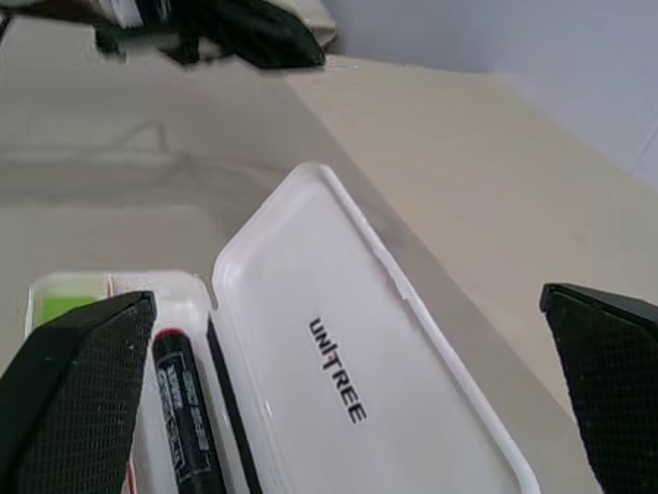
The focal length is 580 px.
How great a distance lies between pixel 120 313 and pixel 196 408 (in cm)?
16.5

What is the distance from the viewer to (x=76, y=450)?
66 millimetres

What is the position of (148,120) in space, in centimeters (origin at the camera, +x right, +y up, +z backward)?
(-14.8, 10.3, -47.0)

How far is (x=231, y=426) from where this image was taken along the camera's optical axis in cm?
24.9

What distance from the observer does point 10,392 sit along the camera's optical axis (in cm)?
6.2

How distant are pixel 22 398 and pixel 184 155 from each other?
0.40 metres

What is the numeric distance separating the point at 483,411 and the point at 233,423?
12.3cm

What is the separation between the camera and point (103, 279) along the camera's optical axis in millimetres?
284

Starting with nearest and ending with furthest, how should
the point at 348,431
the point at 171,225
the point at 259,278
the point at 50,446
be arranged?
the point at 50,446, the point at 348,431, the point at 259,278, the point at 171,225

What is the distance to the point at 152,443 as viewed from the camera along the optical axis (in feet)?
0.79

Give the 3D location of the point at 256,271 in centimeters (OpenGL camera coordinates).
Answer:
(-3.5, -1.2, -27.8)

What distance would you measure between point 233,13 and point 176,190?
161 millimetres

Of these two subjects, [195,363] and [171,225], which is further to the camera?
[171,225]

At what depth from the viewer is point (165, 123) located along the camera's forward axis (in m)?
0.47

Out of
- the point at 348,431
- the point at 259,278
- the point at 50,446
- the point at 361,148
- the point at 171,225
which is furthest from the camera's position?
the point at 361,148

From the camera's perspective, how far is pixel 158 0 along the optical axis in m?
0.28

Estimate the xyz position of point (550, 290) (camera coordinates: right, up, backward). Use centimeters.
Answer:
(3.9, -0.8, -10.3)

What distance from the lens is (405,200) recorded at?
0.48 m

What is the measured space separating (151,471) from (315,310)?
94 mm

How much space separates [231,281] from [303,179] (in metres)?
0.06

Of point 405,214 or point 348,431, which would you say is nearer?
point 348,431

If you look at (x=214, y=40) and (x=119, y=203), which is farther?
(x=119, y=203)

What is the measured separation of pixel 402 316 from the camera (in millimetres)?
203
